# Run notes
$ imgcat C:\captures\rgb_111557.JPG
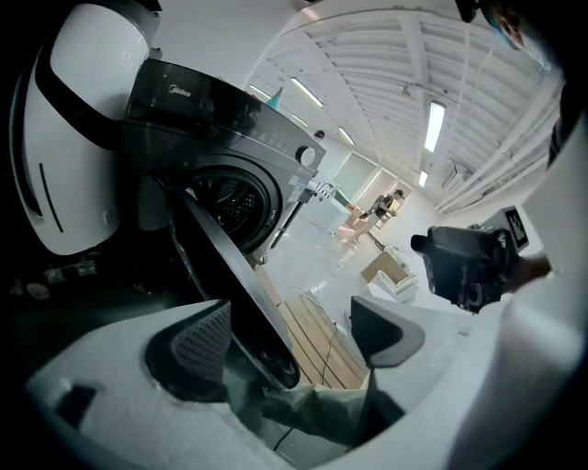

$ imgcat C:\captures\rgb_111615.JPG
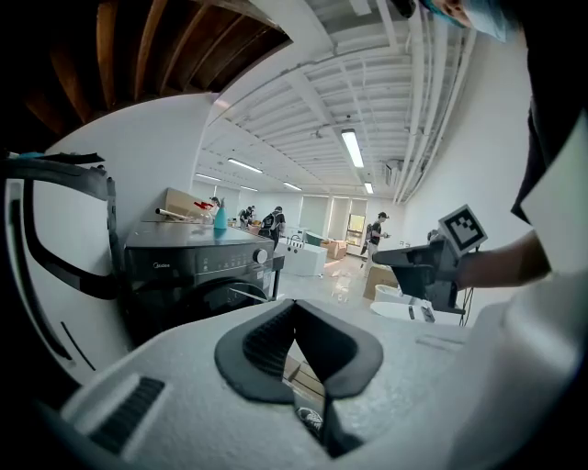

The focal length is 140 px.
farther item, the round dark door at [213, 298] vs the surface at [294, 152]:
surface at [294, 152]
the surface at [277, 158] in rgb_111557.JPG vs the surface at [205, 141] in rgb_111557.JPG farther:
surface at [277, 158] in rgb_111557.JPG
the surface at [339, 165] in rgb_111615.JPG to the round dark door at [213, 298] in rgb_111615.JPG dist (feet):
13.4
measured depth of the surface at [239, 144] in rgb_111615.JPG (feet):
9.9
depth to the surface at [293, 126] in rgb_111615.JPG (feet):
7.2
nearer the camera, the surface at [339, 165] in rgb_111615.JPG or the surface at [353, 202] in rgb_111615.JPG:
surface at [339, 165] in rgb_111615.JPG
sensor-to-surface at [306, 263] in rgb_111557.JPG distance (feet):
6.1
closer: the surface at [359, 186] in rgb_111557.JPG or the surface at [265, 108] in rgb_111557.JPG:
surface at [265, 108] in rgb_111557.JPG
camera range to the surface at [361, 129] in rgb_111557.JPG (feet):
11.9
